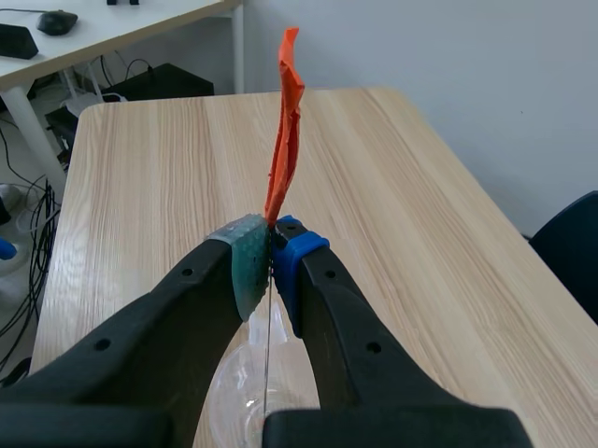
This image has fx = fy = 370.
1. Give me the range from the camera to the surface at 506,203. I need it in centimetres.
94.3 cm.
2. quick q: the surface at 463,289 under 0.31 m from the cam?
No.
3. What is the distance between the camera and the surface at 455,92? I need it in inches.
34.1 in.
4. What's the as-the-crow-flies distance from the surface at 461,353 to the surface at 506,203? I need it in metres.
0.685 m.
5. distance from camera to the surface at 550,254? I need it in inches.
21.0 in.
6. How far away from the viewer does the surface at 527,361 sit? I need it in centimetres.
39.0 cm.
